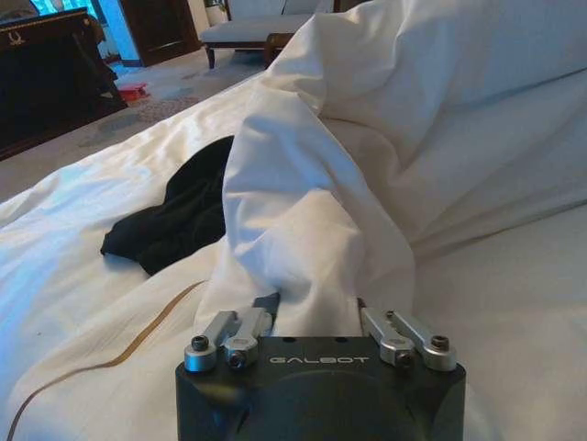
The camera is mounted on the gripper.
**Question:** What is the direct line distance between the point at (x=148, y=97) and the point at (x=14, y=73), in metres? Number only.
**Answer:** 1.054

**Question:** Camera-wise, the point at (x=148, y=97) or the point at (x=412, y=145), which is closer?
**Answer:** point at (x=412, y=145)

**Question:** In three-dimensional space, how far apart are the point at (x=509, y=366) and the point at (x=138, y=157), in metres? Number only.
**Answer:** 0.710

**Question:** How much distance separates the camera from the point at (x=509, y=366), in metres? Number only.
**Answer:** 0.254

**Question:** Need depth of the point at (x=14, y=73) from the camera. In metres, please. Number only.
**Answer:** 2.658

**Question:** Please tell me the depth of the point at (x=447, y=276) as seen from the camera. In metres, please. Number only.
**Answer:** 0.318

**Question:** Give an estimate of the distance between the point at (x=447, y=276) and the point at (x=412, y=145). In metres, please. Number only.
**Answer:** 0.120

